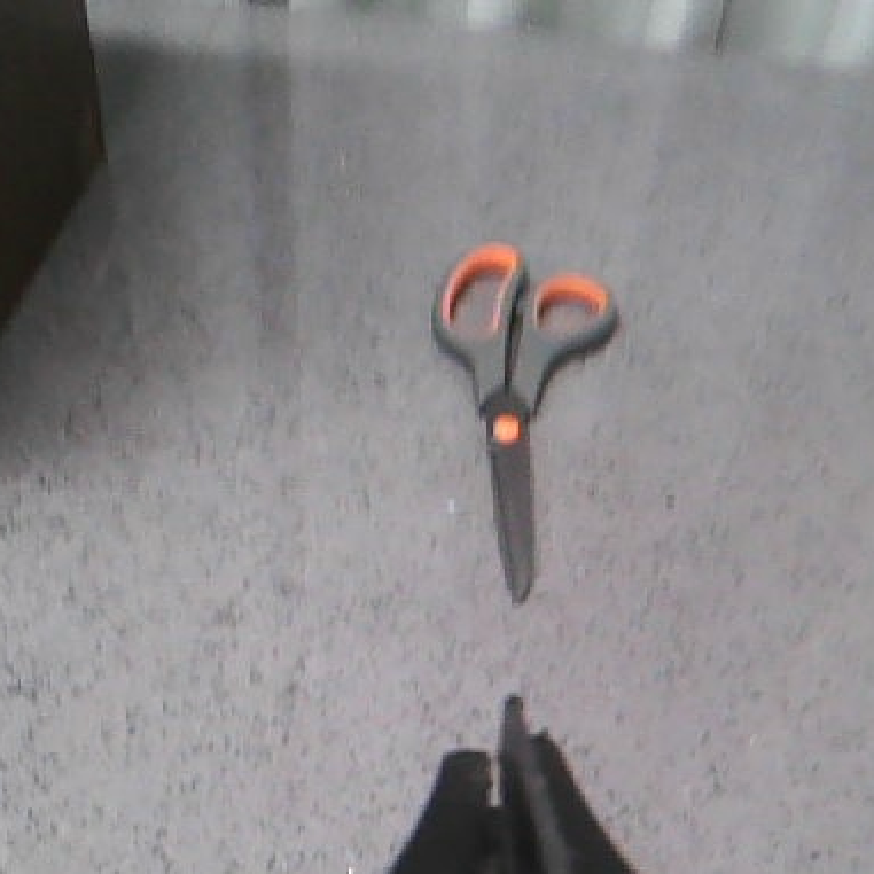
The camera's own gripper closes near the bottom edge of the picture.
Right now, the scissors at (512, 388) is 34.4 cm from the gripper tips.
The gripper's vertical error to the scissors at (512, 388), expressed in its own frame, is 3.6 cm down.
